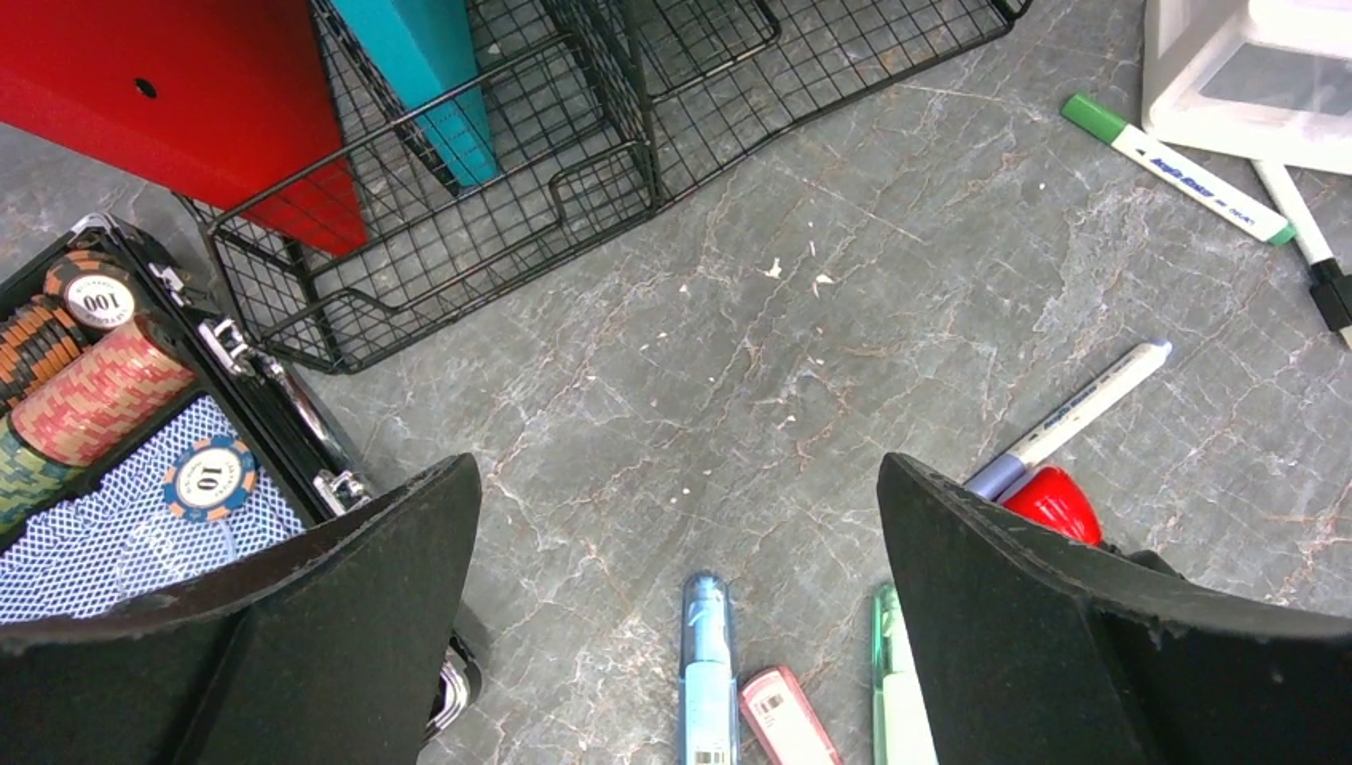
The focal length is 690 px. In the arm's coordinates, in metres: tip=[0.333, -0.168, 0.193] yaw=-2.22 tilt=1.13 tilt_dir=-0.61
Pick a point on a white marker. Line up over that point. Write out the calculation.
White marker: at (1091, 402)
Spot straight below the gripper: (712, 519)
Gap right in the picture ≈ 0.176 m
Gap up in the picture ≈ 0.049 m
Picture right, in the arm's axes = (cos(yaw), sin(yaw)) = (cos(-2.22), sin(-2.22)) = (-0.605, -0.797)
Picture up, in the arm's axes = (-sin(yaw), cos(yaw)) = (0.797, -0.605)
Move = gap right × picture right + gap up × picture up = 0.176 × (-0.605, -0.797) + 0.049 × (0.797, -0.605) = (-0.067, -0.170) m
New position = tip + move = (0.333, -0.168) + (-0.067, -0.170) = (0.266, -0.338) m
Distance to move = √((-0.067)² + (-0.170)²) = 0.183 m
Lined up before moving (within 0.02 m)? 0.183 ≥ 0.02, so no
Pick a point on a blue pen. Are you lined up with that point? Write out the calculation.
Blue pen: at (707, 630)
Spot straight below the gripper: (712, 519)
Gap right in the picture ≈ -0.002 m
Gap up in the picture ≈ -0.048 m
Picture right, in the arm's axes = (cos(yaw), sin(yaw)) = (cos(-2.22), sin(-2.22)) = (-0.605, -0.797)
Picture up, in the arm's axes = (-sin(yaw), cos(yaw)) = (0.797, -0.605)
Move = gap right × picture right + gap up × picture up = -0.002 × (-0.605, -0.797) + (-0.048) × (0.797, -0.605) = (-0.037, 0.031) m
New position = tip + move = (0.333, -0.168) + (-0.037, 0.031) = (0.296, -0.137) m
Distance to move = √((-0.037)² + 0.031²) = 0.048 m
Lined up (within 0.02 m)? 0.048 ≥ 0.02, so no
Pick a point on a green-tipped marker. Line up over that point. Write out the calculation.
Green-tipped marker: at (1086, 112)
Spot straight below the gripper: (712, 519)
Gap right in the picture ≈ 0.194 m
Gap up in the picture ≈ 0.200 m
Picture right, in the arm's axes = (cos(yaw), sin(yaw)) = (cos(-2.22), sin(-2.22)) = (-0.605, -0.797)
Picture up, in the arm's axes = (-sin(yaw), cos(yaw)) = (0.797, -0.605)
Move = gap right × picture right + gap up × picture up = 0.194 × (-0.605, -0.797) + 0.200 × (0.797, -0.605) = (0.042, -0.276) m
New position = tip + move = (0.333, -0.168) + (0.042, -0.276) = (0.375, -0.444) m
Distance to move = √(0.042² + (-0.276)²) = 0.279 m
Lined up before moving (within 0.02 m)? 0.279 ≥ 0.02, so no
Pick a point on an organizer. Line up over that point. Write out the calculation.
Organizer: at (640, 88)
Spot straight below the gripper: (712, 519)
Gap right in the picture ≈ -0.021 m
Gap up in the picture ≈ 0.155 m
Picture right, in the arm's axes = (cos(yaw), sin(yaw)) = (cos(-2.22), sin(-2.22)) = (-0.605, -0.797)
Picture up, in the arm's axes = (-sin(yaw), cos(yaw)) = (0.797, -0.605)
Move = gap right × picture right + gap up × picture up = -0.021 × (-0.605, -0.797) + 0.155 × (0.797, -0.605) = (0.136, -0.077) m
New position = tip + move = (0.333, -0.168) + (0.136, -0.077) = (0.469, -0.245) m
Distance to move = √(0.136² + (-0.077)²) = 0.156 m
Lined up before moving (within 0.02 m)? 0.156 ≥ 0.02, so no
